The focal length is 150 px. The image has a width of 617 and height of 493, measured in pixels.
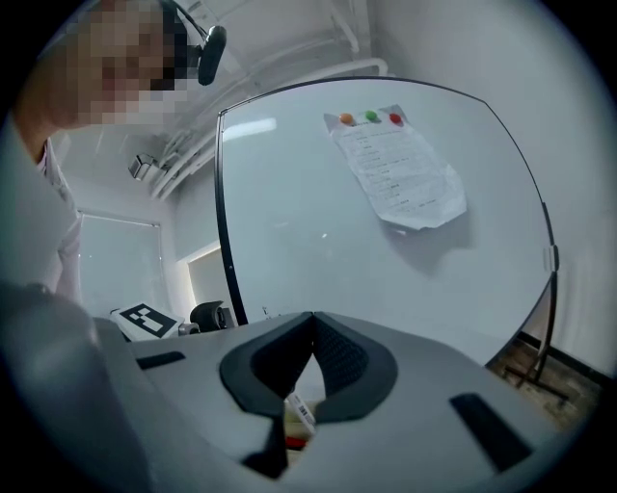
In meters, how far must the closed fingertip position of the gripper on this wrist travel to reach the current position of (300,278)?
0.120

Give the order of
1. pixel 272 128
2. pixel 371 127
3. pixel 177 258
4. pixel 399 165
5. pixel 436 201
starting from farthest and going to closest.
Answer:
1. pixel 177 258
2. pixel 272 128
3. pixel 371 127
4. pixel 399 165
5. pixel 436 201

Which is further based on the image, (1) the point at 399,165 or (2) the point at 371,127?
(2) the point at 371,127

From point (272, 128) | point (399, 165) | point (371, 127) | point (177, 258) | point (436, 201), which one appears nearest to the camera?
point (436, 201)

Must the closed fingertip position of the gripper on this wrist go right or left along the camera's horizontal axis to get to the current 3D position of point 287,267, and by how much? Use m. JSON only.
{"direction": "left", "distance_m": 0.030}

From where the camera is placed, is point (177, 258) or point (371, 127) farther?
point (177, 258)

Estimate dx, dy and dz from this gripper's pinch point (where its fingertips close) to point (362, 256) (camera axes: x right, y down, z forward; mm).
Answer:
(89, -34, 115)

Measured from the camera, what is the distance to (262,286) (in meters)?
0.230

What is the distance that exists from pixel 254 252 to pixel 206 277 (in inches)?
82.19

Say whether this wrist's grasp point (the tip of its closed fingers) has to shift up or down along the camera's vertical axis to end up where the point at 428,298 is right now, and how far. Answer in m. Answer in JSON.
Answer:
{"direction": "down", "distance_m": 0.040}

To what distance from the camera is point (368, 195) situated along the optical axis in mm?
218

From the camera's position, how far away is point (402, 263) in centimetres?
21.4

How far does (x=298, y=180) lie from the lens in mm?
246

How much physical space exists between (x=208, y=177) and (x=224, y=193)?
208.2cm

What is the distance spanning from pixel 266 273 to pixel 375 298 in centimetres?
18.1

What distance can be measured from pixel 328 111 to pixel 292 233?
11.70 inches

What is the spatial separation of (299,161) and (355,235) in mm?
171

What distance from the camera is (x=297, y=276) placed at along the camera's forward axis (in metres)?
0.227

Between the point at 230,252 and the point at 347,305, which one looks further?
the point at 230,252

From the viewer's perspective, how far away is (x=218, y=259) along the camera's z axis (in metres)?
1.717

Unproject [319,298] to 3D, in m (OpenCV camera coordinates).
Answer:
(0.014, 0.086, 0.220)

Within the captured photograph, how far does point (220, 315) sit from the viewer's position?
69.0 centimetres

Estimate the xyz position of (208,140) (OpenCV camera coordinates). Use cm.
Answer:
(-111.6, -114.3, 119.3)

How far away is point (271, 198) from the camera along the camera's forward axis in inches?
9.72

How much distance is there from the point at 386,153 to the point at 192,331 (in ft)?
1.324

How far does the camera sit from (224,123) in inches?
11.45

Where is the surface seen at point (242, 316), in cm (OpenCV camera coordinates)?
(-12.0, 12.6, 22.6)
